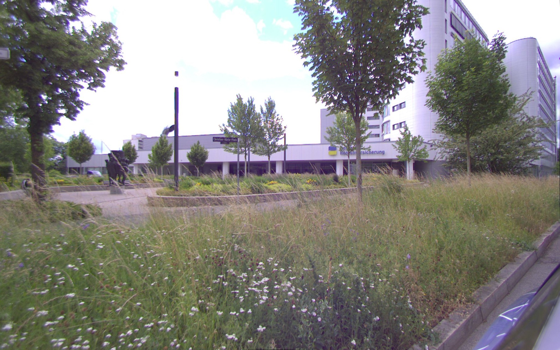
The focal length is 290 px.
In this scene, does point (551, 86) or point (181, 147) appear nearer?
point (181, 147)

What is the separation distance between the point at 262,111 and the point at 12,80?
16.4 m

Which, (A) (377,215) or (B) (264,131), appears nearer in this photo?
(A) (377,215)

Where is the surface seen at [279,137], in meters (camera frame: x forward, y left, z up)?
(23.78, -0.27, 2.71)

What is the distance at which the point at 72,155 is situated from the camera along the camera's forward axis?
31202 mm

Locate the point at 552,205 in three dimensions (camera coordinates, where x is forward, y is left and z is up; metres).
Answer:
(8.45, -8.08, -0.96)

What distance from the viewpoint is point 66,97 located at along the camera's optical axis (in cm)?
1142

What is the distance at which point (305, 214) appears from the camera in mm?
6593

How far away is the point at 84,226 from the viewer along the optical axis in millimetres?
5447

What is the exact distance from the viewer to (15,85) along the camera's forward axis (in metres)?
9.62

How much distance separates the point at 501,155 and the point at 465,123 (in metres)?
7.28

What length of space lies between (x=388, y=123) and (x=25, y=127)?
54.3 meters

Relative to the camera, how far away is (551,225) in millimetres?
7444

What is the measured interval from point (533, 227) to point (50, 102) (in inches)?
643

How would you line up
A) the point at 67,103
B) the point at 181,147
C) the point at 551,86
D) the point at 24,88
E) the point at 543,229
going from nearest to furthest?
the point at 543,229, the point at 24,88, the point at 67,103, the point at 181,147, the point at 551,86

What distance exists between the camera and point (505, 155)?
17.2m

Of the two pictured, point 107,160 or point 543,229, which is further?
point 107,160

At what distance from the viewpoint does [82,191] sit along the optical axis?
25228mm

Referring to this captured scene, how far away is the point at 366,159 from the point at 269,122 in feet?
96.4

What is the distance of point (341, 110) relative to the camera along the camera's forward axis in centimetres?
703

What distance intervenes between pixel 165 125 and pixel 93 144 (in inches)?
1377

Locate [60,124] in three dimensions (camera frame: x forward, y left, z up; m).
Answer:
(10.39, 7.73, 1.62)

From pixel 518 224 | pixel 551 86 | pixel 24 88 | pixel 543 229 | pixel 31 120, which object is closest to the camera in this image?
pixel 518 224
